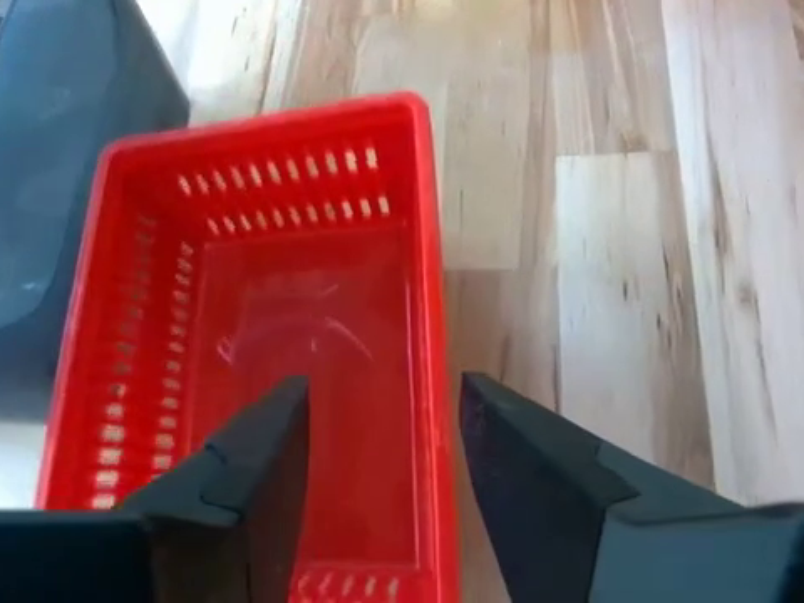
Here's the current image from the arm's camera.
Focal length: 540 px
left or right the red basket at <290, 302>:
left
estimated depth of the red basket at <290, 302>:
215 mm
